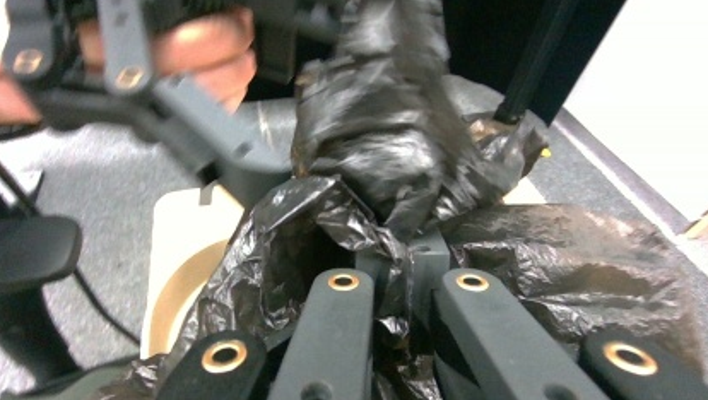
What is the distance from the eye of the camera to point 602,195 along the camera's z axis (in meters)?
1.499

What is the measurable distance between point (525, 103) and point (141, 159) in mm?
1638

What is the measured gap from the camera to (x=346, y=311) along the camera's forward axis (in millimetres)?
62

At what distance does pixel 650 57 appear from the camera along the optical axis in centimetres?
136.7

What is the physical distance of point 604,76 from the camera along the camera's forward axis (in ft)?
5.131

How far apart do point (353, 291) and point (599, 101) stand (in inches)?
76.23

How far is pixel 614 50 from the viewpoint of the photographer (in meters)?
1.496

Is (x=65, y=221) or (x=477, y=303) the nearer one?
(x=477, y=303)

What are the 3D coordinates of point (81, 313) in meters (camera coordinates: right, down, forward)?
(-0.775, 0.323, 1.052)

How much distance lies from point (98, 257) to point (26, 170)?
0.586 meters

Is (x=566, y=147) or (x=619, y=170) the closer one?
(x=619, y=170)

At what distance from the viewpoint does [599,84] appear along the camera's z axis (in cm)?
159.6

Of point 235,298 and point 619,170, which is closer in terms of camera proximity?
point 235,298

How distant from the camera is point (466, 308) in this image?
62 millimetres

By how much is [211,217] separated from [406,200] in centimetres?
47.9

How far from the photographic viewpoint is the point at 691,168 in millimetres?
1312

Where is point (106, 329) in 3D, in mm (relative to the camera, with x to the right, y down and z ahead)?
(-686, 359, 1028)
